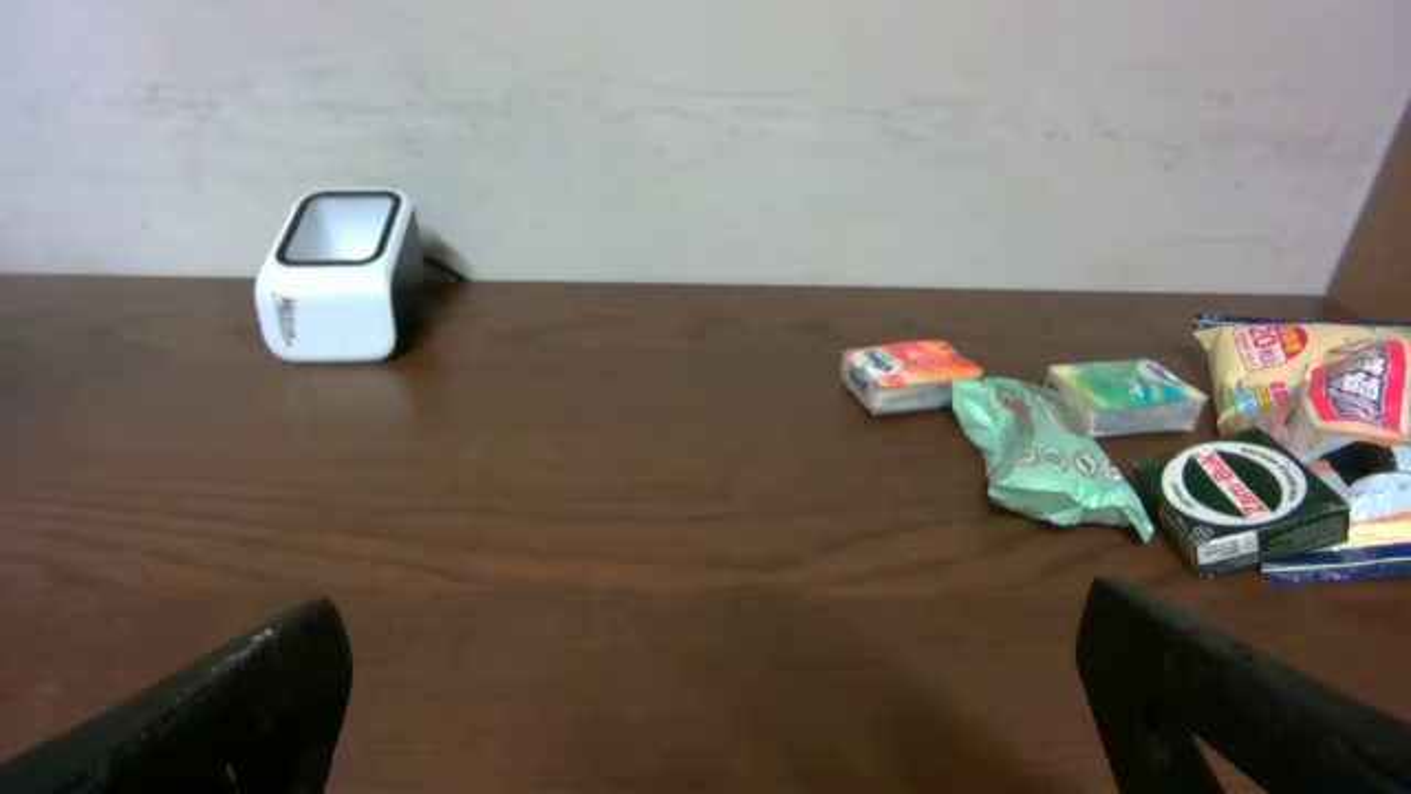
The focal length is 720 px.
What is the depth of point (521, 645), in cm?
29.5
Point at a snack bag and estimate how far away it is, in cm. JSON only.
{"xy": [1312, 378], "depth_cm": 40.0}
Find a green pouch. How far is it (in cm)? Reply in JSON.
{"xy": [1048, 459], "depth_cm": 35.5}
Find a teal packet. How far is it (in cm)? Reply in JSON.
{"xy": [1129, 395], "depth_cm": 42.3}
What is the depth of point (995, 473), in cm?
36.9
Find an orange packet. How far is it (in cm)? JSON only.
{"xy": [909, 373], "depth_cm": 44.3}
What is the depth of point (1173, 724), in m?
0.08
